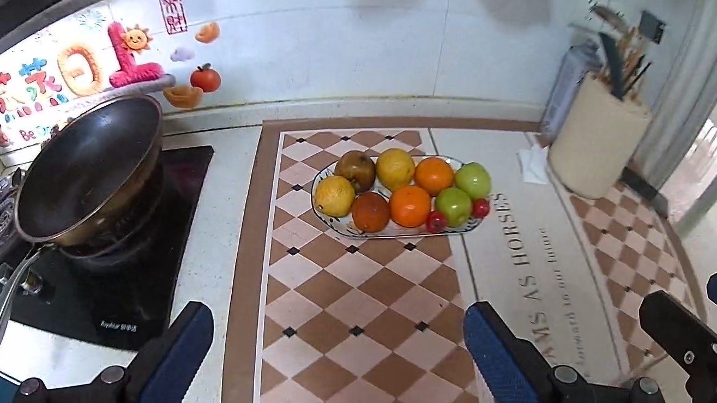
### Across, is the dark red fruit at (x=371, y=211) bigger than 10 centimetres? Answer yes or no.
no

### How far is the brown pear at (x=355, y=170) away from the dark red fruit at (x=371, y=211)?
7.0 centimetres

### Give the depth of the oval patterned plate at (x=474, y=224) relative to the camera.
46.4 centimetres

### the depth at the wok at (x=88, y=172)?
49.2 centimetres

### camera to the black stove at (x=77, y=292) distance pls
41.8 centimetres

